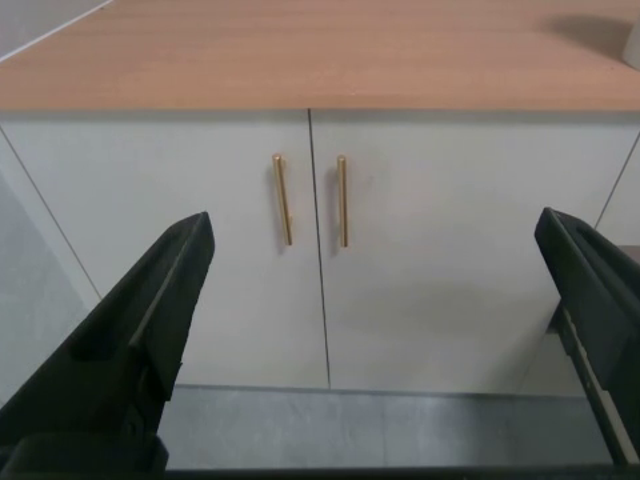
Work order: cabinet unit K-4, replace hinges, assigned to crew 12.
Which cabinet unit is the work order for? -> Unit K-4
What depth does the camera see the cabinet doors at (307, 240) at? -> 61.5 centimetres.
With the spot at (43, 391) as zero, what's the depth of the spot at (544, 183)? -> 44.8 centimetres.
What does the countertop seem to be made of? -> It looks like wood or a wood-effect laminate.
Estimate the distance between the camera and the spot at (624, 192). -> 51.9 centimetres.
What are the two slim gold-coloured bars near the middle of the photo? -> They are the handles of the cabinet doors.
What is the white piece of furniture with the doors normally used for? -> Storing things
